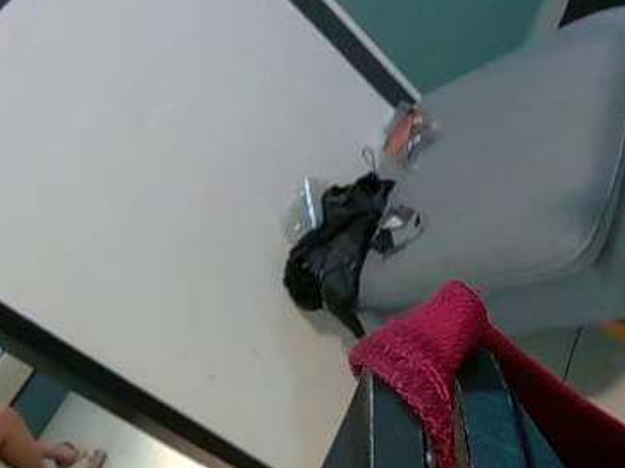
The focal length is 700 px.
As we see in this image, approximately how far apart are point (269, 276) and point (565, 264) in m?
0.563

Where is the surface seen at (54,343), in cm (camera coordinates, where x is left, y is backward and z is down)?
(37.9, -105.4, 16.2)

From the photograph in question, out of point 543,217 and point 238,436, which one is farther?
point 238,436

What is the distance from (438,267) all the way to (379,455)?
3.085ft

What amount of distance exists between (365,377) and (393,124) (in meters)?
1.379

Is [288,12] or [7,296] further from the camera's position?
[288,12]

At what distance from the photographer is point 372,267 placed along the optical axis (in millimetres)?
1131

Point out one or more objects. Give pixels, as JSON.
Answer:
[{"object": "person", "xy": [7, 446]}]

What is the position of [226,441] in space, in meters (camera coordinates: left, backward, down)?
(0.142, -1.165, 0.346)

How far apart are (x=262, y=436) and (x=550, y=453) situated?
1.176 meters

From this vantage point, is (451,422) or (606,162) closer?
(451,422)

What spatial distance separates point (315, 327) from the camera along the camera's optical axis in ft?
4.237

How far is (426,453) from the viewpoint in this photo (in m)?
0.077

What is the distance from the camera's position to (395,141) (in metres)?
1.341

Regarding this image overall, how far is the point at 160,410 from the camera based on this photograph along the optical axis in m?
1.119

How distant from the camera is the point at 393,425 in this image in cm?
8.0

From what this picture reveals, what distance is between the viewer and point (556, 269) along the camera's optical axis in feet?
2.838

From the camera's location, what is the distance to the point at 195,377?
3.781ft
